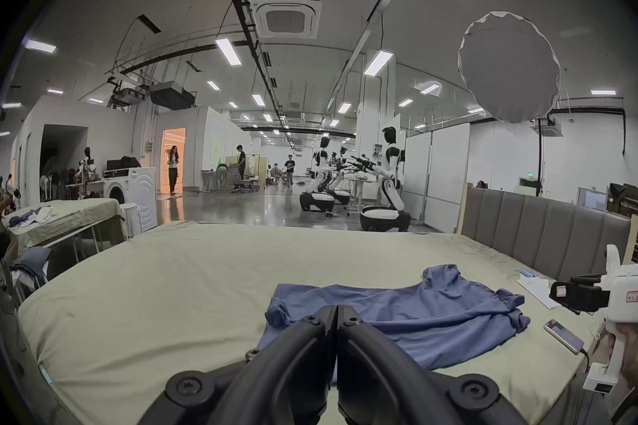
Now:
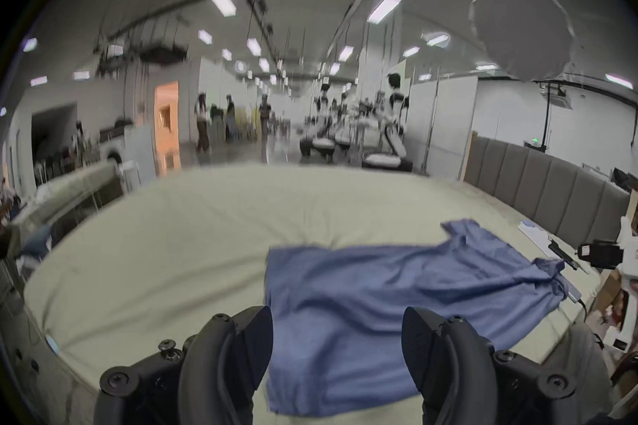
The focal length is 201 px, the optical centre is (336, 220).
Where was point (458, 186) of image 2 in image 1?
[455, 241]
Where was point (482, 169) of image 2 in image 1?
[479, 220]
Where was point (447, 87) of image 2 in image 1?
[441, 137]
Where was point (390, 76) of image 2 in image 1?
[386, 130]
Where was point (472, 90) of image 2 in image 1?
[465, 137]
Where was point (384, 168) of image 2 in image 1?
[382, 223]
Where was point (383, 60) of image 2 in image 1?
[379, 112]
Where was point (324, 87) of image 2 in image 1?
[324, 141]
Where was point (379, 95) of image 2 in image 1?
[376, 148]
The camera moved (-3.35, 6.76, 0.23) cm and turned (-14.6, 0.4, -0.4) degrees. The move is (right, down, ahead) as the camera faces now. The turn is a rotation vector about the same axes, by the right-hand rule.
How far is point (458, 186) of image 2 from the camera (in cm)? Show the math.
In image 1: (455, 241)
Lens distortion: too large to triangulate
Estimated depth ≈ 109.7 cm
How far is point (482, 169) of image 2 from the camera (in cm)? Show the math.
In image 1: (479, 220)
Lens distortion: too large to triangulate
Estimated depth ≈ 106.5 cm
